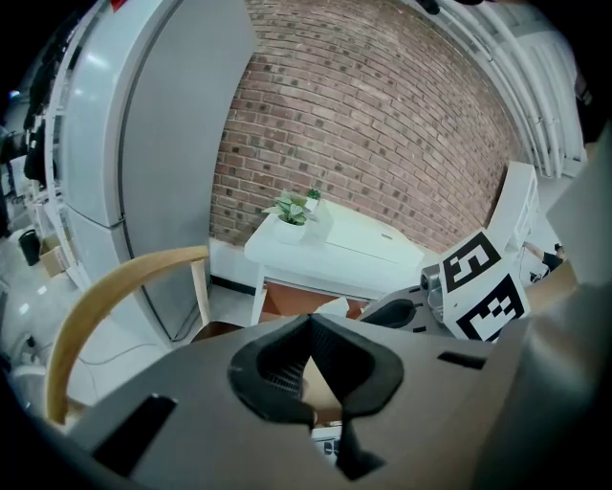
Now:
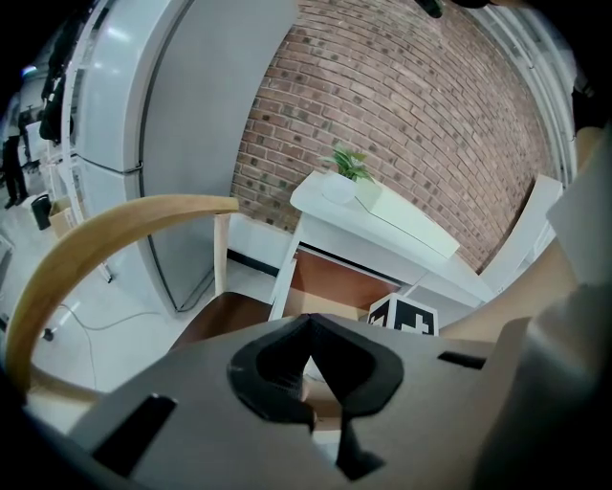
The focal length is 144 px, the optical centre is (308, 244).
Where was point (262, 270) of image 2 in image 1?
[249, 293]
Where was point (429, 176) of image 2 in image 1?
[397, 185]
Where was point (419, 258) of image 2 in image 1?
[365, 284]
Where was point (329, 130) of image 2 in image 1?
[295, 156]
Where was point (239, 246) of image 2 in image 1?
[225, 272]
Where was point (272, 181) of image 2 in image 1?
[247, 209]
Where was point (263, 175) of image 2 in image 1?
[239, 204]
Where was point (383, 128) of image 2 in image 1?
[347, 147]
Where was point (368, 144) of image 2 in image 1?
[334, 165]
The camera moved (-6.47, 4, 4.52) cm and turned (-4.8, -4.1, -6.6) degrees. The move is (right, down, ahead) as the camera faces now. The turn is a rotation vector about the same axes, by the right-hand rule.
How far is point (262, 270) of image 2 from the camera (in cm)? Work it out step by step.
In image 1: (249, 293)
Lens distortion: small
With the camera's turn undone = (249, 293) rotated by (4.8, 4.1, 6.6) degrees = (258, 273)
Shift in x = 258 - 262 = -4 px, too small to triangulate
Estimated depth ≈ 100.5 cm
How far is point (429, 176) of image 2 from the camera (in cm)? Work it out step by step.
In image 1: (397, 185)
Lens distortion: too large to triangulate
Estimated depth ≈ 63.3 cm
